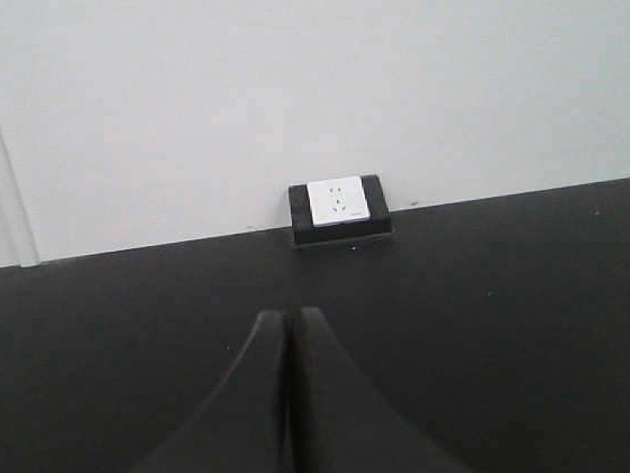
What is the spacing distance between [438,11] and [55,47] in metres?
0.554

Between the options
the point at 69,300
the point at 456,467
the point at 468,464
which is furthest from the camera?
the point at 69,300

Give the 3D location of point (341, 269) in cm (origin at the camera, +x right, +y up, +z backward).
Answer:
(3.5, -4.2, -72.3)

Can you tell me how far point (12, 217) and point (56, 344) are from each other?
316 millimetres

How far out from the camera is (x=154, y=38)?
0.769m

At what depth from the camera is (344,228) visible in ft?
2.648

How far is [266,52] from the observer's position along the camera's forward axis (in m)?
0.790

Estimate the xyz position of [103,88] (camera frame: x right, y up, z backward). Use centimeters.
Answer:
(-31.1, 21.9, -78.7)

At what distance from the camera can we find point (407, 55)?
0.811m

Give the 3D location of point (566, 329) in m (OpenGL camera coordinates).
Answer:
(0.240, -0.089, -0.546)

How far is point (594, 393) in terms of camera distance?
461 millimetres

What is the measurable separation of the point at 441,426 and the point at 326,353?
0.385m

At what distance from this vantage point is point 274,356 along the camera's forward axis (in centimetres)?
9.4

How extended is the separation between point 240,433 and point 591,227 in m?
0.779

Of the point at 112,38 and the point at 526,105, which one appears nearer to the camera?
the point at 112,38

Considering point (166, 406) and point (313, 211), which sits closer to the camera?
point (166, 406)

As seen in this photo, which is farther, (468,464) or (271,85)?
(271,85)

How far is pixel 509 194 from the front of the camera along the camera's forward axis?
2.971ft

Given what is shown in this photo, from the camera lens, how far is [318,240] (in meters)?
0.811

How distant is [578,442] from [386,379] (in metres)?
0.156

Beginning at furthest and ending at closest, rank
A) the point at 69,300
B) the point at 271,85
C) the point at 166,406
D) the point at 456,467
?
1. the point at 271,85
2. the point at 69,300
3. the point at 166,406
4. the point at 456,467

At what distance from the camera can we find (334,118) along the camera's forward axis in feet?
2.744

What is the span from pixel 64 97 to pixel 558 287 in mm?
706
